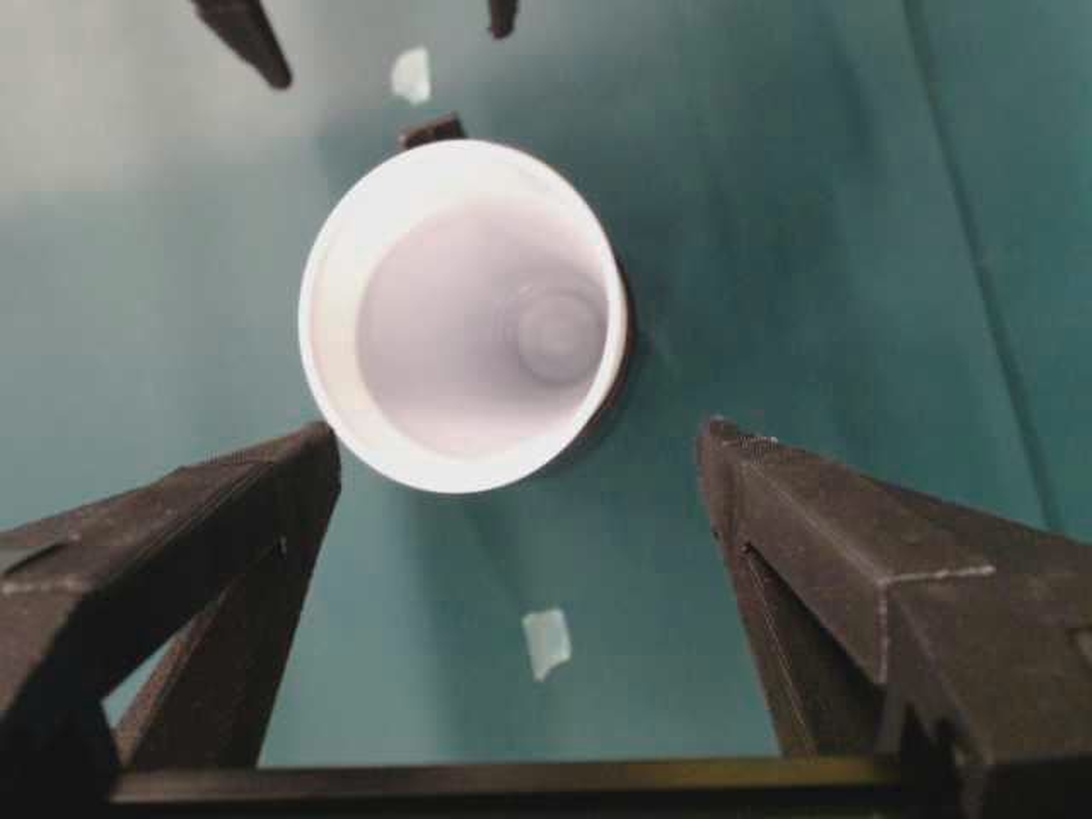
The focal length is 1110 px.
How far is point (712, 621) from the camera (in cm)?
32.8
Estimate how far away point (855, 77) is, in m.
0.343
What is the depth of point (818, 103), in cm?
34.3
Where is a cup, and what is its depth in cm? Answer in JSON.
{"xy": [464, 306], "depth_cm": 31.1}
